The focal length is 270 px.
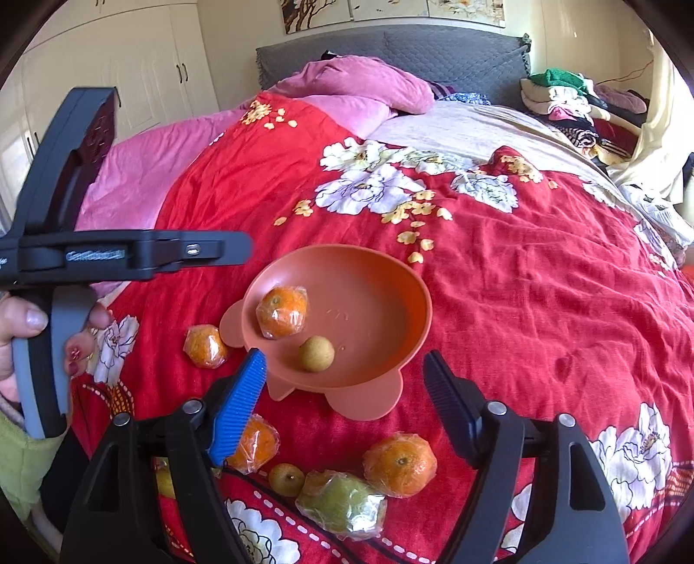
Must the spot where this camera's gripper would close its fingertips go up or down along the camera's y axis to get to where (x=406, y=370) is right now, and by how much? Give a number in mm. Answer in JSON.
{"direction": "down", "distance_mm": 23}

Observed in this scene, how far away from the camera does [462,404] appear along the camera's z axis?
0.073 metres

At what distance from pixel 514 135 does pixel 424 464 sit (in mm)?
945

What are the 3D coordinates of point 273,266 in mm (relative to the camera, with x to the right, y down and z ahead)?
(-68, -19, 247)

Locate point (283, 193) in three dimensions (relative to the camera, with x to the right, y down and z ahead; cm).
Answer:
(-9.7, -14.8, 39.8)

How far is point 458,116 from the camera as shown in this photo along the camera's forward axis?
0.862m

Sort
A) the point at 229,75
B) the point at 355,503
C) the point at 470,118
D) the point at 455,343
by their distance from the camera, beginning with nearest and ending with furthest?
the point at 355,503
the point at 455,343
the point at 470,118
the point at 229,75

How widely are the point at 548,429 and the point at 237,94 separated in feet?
9.521

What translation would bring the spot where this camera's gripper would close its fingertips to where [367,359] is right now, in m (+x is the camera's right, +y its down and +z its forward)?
(0.016, 0.016, 0.059)

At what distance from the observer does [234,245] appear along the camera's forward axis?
0.447 feet

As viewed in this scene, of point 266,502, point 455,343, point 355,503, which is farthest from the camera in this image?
point 455,343

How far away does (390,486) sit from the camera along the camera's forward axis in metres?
0.110

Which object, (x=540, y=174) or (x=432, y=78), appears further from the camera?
(x=432, y=78)

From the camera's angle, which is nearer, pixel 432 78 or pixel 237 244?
pixel 237 244

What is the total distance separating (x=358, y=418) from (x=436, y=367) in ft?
0.236

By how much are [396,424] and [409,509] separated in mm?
59

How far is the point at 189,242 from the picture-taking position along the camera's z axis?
11.0 cm

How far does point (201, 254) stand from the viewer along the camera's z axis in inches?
4.71

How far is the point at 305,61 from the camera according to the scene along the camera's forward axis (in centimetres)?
147.3

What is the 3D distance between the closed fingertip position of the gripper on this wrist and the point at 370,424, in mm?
63

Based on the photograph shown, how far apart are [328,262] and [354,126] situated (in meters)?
0.478

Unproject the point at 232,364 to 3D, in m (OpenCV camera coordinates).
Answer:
(-0.093, 0.066, 0.203)

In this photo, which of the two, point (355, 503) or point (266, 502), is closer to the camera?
point (355, 503)

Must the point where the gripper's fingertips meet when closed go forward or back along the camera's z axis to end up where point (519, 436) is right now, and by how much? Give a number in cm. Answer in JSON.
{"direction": "back", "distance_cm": 7.6}

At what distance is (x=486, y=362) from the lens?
16.2 cm

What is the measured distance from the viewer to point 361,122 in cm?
58.5

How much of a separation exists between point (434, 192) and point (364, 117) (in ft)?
1.397
